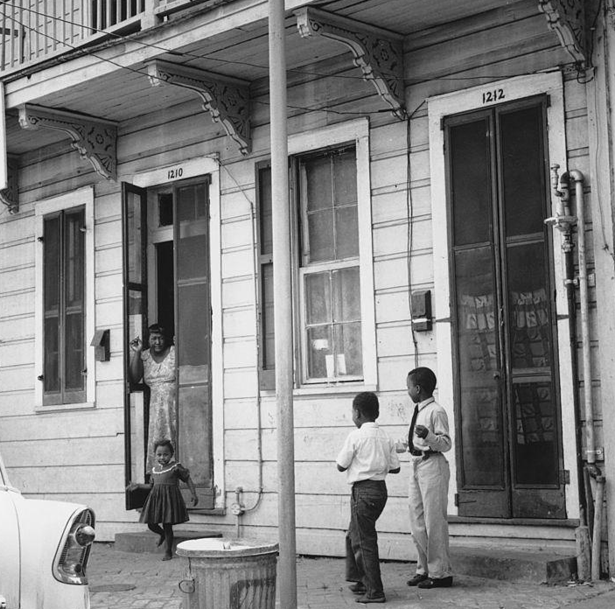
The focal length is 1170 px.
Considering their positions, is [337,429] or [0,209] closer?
[337,429]

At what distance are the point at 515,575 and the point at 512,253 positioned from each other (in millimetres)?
2515

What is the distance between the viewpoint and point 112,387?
12799 millimetres

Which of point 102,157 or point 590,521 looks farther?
point 102,157

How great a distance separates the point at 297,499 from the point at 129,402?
96.7 inches

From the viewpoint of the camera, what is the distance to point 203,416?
11.9m

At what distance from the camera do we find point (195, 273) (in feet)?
39.6

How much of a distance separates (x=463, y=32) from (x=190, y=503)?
17.6ft

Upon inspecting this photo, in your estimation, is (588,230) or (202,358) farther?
(202,358)

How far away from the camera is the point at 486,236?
9.68 meters

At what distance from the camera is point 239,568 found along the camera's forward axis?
246 inches

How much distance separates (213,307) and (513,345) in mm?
3483

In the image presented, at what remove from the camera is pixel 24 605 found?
17.2 ft

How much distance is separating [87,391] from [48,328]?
108cm

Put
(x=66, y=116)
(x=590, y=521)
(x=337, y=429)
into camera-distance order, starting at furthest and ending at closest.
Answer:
1. (x=66, y=116)
2. (x=337, y=429)
3. (x=590, y=521)

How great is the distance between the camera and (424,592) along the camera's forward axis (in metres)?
8.58

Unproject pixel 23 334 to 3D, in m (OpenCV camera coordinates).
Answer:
(-3.41, 0.36, 13.98)

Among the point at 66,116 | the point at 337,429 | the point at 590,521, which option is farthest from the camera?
the point at 66,116

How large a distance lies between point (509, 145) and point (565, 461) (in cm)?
256

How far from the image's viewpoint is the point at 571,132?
919 cm

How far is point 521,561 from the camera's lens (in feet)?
28.5

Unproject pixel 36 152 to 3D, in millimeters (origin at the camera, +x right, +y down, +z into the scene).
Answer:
(-3296, -1843, 14093)

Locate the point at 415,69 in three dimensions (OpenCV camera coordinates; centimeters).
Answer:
(95, -206, 1028)
